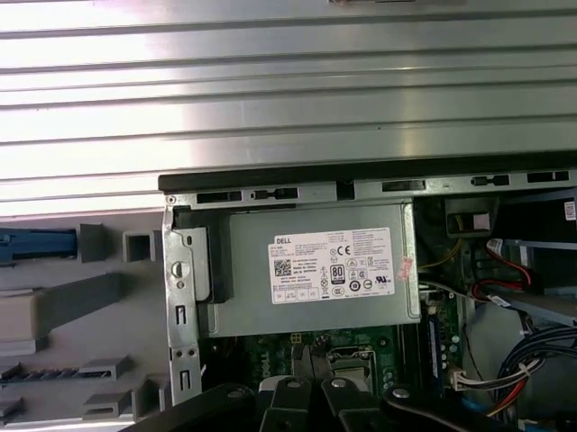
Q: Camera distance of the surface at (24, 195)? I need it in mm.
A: 376 mm.
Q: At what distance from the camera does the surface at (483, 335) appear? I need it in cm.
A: 37.0 cm.
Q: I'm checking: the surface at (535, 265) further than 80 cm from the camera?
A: No.
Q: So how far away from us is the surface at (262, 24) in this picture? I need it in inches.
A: 15.2 in.
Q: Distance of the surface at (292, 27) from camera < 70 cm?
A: Yes.
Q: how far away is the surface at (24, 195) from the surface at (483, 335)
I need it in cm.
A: 50.8 cm.
